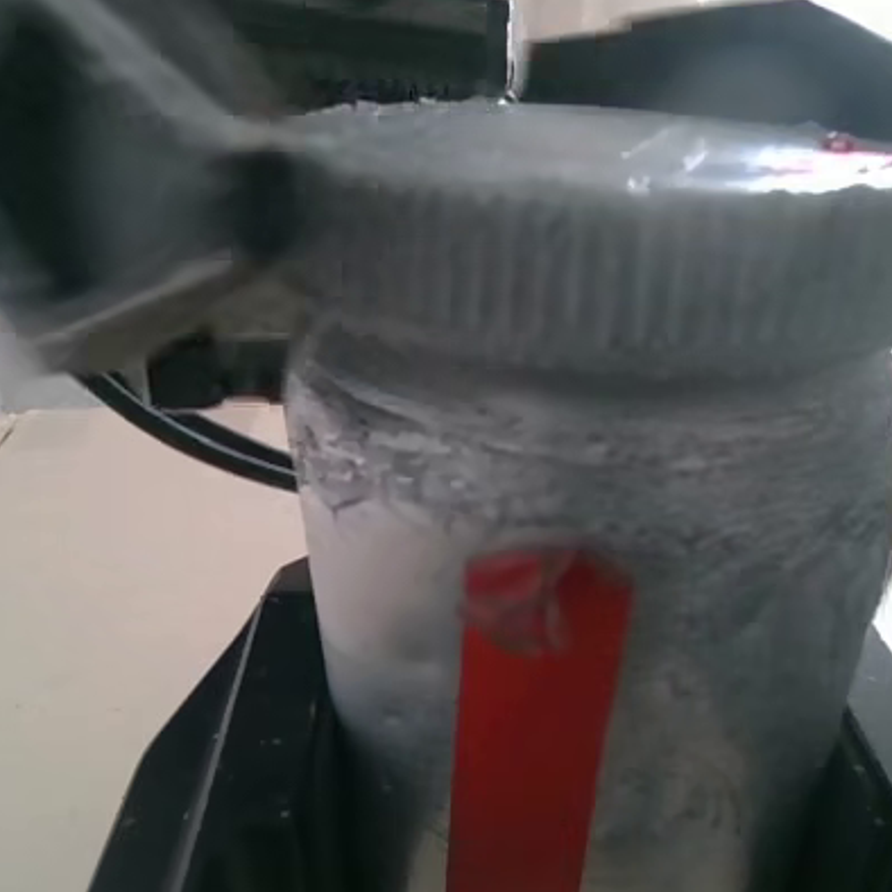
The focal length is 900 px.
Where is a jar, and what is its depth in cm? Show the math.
Location: (601, 718)
Endpoints: (310, 551), (873, 612)
Span in the image = sqrt((873 - 310)**2 + (612 - 551)**2) = 566 px
Actual span ~ 3.9 cm
Depth = focal length * actual span / span in the image = 900 * 3.9 / 566 = 6.2 cm
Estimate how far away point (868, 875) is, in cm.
6.1
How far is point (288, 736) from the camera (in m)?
0.063
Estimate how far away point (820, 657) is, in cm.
5.9
